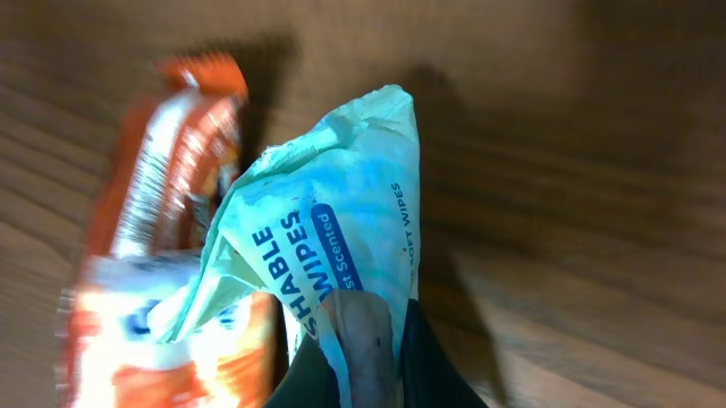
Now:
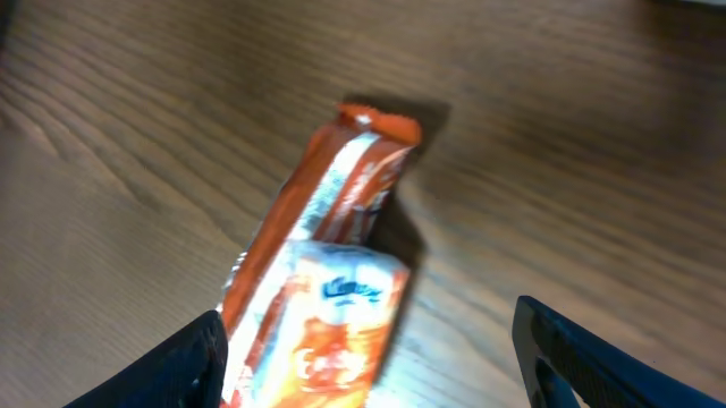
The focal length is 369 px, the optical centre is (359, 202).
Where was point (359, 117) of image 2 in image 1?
[184, 76]
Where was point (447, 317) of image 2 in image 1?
hidden
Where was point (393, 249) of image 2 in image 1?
hidden
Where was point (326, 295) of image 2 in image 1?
[136, 331]
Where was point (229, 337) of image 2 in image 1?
[72, 405]
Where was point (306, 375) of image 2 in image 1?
out of view
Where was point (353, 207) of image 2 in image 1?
[188, 197]
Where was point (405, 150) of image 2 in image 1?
[232, 104]
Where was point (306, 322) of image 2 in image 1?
[115, 377]
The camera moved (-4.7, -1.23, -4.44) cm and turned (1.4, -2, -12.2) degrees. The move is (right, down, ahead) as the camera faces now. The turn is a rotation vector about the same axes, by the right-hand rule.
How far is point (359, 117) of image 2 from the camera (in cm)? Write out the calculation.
In image 1: (184, 76)
Lens distortion: small
Corrected for the turn = (184, 76) rotated by (-1.4, 2, 12.2) degrees = (230, 56)
Disparity in x = 230 - 359 = -129 px
Pixels from centre = 230 - 359 = -129 px
Depth = (focal length * move right - pixels from centre * move ahead) / disparity = (369 * (-4.7) - (-129) * (-4.44)) / (-129) = (-1734.3 - 572.76) / (-129) = -2307.06 / (-129) = 17.9 cm
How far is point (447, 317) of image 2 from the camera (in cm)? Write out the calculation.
In image 1: hidden, so can't triangulate
Depth: about 17.3 cm
